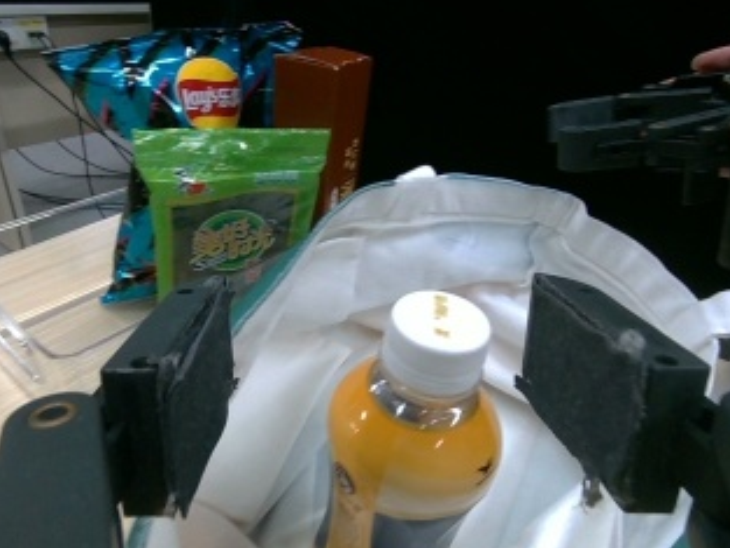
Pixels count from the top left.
1. Point to a bottle. Answer N/A if you can't see it.
(418, 437)
2. Give the 3D distance separating the spot at pixel (376, 143) and the spot at pixel (152, 490). Reply in plain English.
Around 48.7 in.
